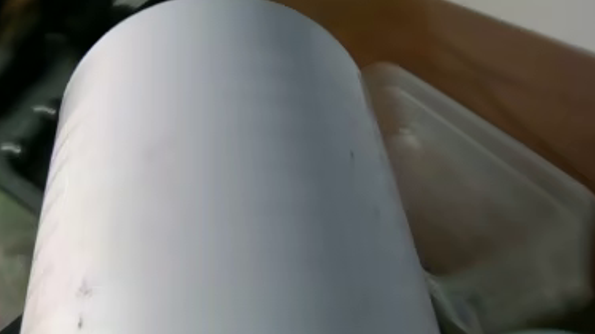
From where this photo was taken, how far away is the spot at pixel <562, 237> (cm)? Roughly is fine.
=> Approx. 39cm
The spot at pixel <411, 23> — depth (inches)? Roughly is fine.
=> Approx. 35in
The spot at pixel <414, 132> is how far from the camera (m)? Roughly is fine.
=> Approx. 0.66m
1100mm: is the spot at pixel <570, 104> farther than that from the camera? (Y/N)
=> N
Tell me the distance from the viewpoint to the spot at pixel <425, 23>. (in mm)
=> Approx. 868mm
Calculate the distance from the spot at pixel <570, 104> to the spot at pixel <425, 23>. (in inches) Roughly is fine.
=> Approx. 13in
